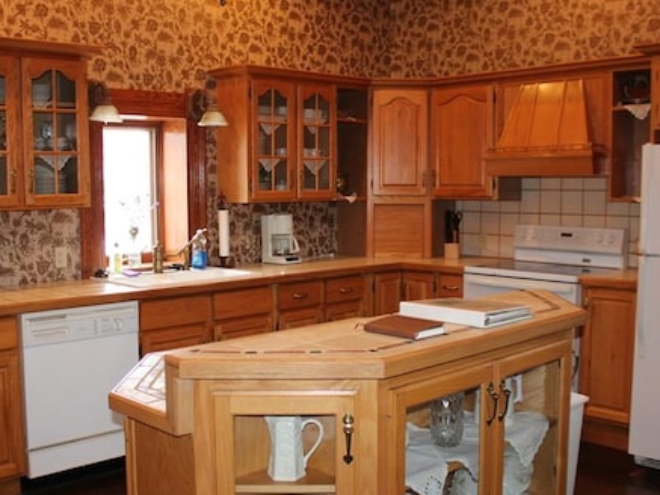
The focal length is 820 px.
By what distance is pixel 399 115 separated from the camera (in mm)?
5797

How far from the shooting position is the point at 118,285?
14.5 ft

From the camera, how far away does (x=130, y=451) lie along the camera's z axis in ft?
7.84

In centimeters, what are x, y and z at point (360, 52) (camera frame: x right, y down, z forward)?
(23, -150, 636)

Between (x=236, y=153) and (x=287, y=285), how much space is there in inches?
36.1

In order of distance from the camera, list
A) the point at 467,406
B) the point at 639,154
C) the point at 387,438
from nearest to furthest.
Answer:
the point at 387,438 < the point at 467,406 < the point at 639,154

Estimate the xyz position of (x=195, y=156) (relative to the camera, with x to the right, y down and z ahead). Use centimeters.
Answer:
(-86, -59, 526)

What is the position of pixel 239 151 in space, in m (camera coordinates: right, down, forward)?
(-0.57, -0.61, 5.20)

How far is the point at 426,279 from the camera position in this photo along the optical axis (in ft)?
18.2

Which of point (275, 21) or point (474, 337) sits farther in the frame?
point (275, 21)

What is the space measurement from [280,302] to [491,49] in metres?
2.46

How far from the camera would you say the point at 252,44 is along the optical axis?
5.60m

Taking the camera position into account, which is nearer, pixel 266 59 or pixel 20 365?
pixel 20 365

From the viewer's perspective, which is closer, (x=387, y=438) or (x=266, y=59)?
(x=387, y=438)

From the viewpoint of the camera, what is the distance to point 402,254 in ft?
19.4

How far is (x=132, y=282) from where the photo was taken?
4.50 m

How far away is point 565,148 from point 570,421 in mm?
2429

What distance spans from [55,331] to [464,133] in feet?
9.99

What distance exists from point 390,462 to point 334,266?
11.0ft

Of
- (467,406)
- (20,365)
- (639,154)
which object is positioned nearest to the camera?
(467,406)

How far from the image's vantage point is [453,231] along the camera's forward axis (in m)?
5.95

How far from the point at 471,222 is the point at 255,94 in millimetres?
1907

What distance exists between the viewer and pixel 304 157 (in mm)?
5519
